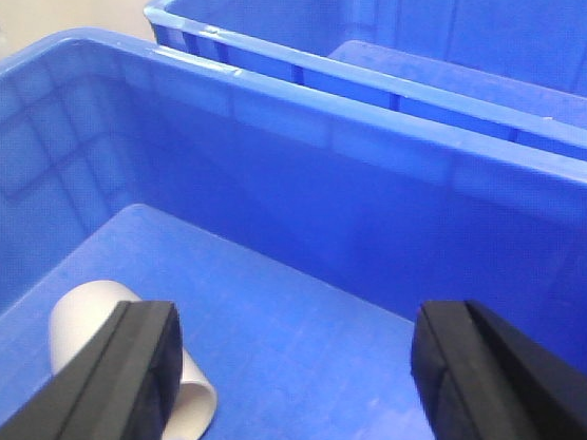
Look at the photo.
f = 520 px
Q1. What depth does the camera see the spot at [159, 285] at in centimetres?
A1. approx. 39.8cm

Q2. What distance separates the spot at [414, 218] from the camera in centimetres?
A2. approx. 29.8cm

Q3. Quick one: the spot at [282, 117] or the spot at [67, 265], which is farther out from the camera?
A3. the spot at [67, 265]

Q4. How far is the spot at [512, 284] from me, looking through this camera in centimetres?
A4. approx. 29.3cm

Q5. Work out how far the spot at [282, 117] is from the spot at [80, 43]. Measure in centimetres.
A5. approx. 15.7cm

